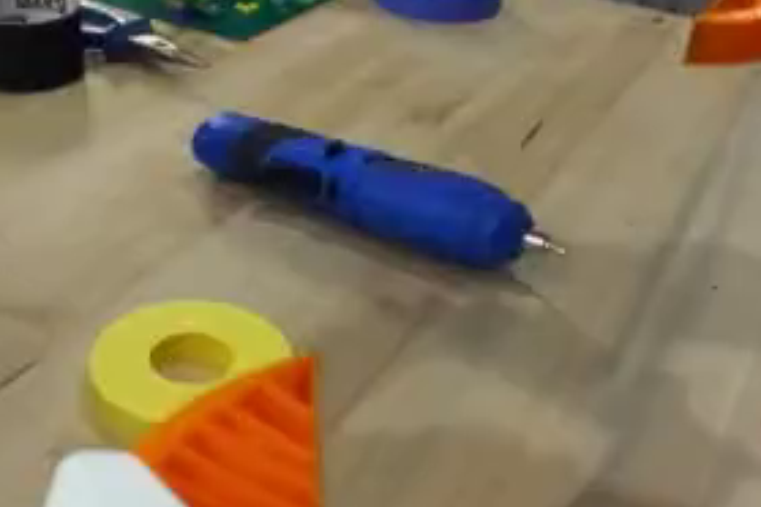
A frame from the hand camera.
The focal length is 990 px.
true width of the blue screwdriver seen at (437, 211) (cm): 4.3
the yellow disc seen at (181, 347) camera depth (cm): 44.9
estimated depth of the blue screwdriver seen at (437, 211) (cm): 51.7
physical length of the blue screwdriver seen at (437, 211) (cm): 22.1
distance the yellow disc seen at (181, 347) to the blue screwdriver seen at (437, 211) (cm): 15.8
